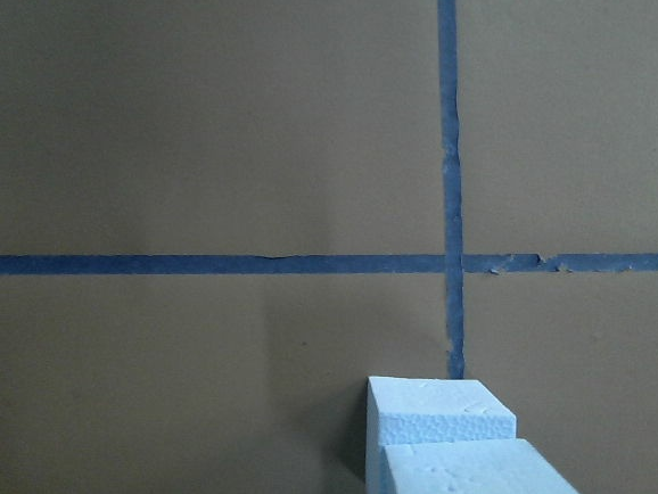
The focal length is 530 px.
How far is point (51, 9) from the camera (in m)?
0.26
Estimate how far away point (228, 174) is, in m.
0.27
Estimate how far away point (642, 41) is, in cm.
29.0
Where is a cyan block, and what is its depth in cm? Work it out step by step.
Position in the image: (474, 477)
Edges: (387, 476), (560, 476)
Size in the image = 560 - 387 = 173 px
Physical size ≈ 6.7 cm
Distance = focal length · physical size / size in the image = 530 · 6.7 / 173 = 20.5 cm
